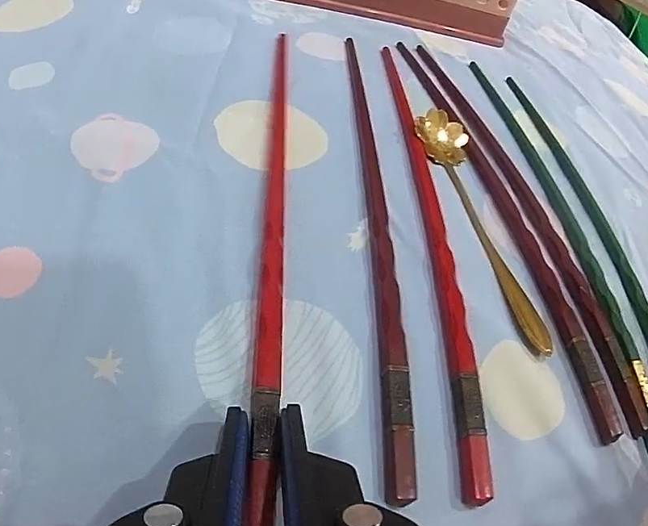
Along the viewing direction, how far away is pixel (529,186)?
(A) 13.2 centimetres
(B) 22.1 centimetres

B

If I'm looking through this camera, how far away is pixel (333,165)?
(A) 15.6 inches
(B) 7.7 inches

B

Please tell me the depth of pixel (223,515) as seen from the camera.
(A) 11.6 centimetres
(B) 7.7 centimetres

B

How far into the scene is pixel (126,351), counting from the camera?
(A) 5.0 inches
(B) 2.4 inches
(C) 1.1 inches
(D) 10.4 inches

A

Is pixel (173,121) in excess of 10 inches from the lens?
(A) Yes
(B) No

B

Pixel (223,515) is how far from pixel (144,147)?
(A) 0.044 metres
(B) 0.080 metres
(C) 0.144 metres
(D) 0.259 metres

C

